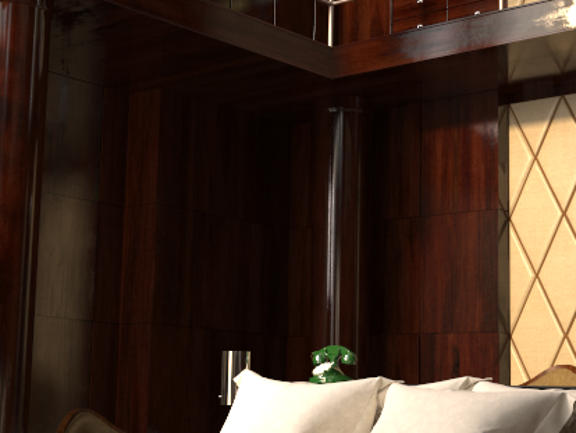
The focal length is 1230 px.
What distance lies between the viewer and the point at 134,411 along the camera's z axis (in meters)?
6.16

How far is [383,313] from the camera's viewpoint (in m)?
6.56

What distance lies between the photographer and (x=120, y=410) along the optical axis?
6229 millimetres

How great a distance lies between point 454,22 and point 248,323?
2.03 meters

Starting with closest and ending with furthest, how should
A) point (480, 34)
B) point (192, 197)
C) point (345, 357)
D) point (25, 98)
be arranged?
point (345, 357) < point (25, 98) < point (480, 34) < point (192, 197)

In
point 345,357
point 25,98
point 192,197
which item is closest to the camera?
point 345,357

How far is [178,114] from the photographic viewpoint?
644 centimetres

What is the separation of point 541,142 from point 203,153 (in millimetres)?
1738

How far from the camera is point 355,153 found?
645 centimetres

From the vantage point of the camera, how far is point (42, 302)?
19.5ft

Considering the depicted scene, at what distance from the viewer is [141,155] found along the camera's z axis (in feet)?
20.9

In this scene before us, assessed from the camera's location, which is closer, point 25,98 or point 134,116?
point 25,98

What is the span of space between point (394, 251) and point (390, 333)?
1.42 ft

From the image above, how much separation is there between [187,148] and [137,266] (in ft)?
2.25

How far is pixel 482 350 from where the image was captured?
242 inches

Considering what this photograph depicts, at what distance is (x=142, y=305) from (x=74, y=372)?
48cm

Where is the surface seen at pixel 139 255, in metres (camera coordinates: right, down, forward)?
(-0.76, 0.20, 6.29)

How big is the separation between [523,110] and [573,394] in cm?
325

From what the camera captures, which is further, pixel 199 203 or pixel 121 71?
pixel 199 203

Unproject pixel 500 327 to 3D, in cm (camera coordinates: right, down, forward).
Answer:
(103, 54, 612)

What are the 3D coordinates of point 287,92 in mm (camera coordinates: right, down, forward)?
(-6, -644, 6429)

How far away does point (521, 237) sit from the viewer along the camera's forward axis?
6.20 meters

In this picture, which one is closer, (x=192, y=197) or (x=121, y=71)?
(x=121, y=71)
